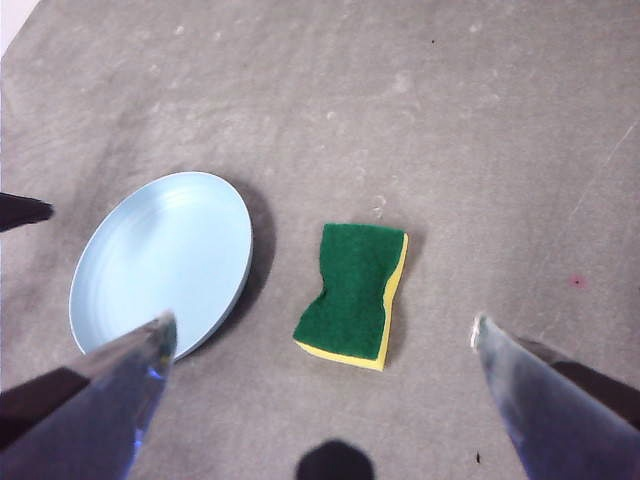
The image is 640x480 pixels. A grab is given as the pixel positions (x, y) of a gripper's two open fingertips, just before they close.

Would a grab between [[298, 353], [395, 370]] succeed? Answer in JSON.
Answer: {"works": false, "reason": "off_balance"}

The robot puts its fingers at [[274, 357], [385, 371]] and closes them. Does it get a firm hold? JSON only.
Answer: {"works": false, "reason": "off_balance"}

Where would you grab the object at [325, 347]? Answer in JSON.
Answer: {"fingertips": [[316, 291], [408, 305]]}

